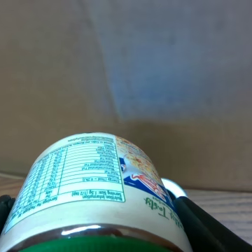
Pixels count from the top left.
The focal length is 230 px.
### Distance of the jar seen at 95,176 from the lens? Report lengths in centimetres. Roughly is fine. Answer in JSON.
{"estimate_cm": 8}

### What vertical offset, in the gripper frame, lies between the jar seen at 95,176 and the gripper's approach axis? Report lengths in centimetres. Roughly is fine. Answer in JSON. Count down as positive.
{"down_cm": -2}

